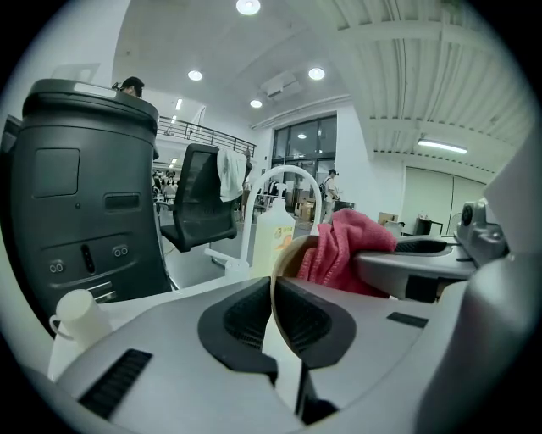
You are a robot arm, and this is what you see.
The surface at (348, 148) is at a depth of 152 in.
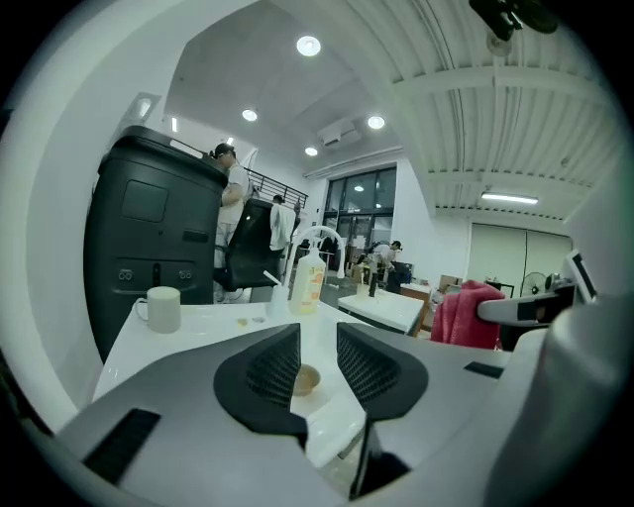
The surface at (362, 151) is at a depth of 205 in.
